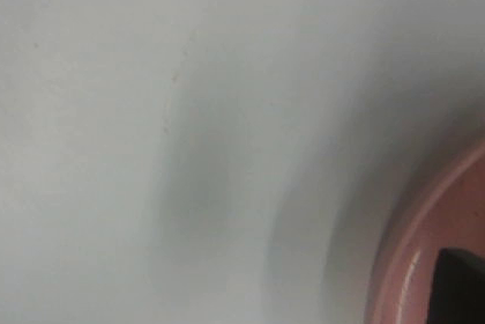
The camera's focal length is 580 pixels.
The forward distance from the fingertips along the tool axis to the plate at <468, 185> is 109 mm.
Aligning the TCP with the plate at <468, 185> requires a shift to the right.
